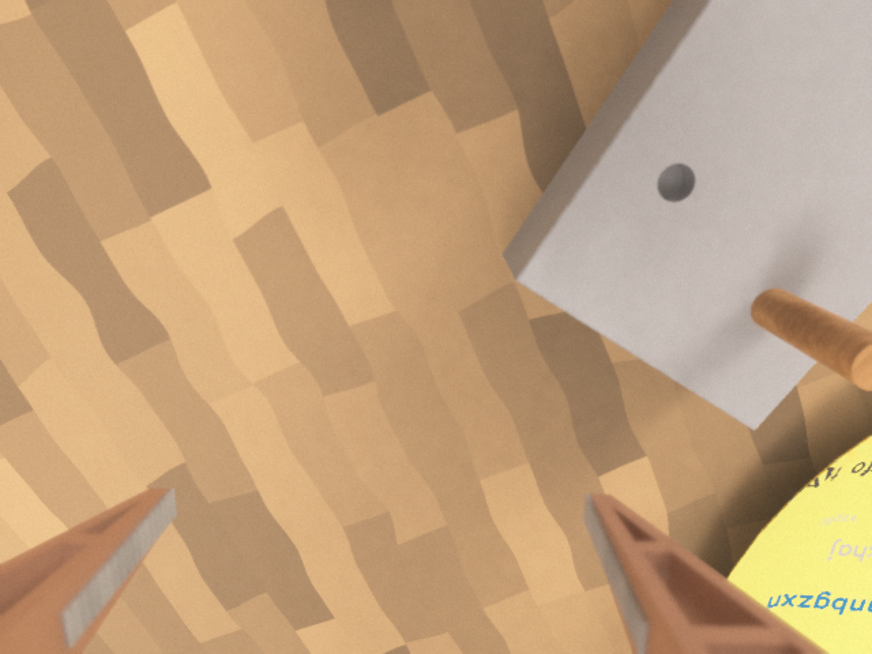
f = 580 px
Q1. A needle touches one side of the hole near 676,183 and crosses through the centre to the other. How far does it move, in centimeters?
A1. 1 cm

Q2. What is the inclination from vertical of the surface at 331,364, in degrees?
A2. 90 degrees

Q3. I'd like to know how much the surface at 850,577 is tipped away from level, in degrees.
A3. 0 degrees

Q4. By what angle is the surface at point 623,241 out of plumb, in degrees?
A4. 90 degrees

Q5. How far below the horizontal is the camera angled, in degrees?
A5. 71 degrees

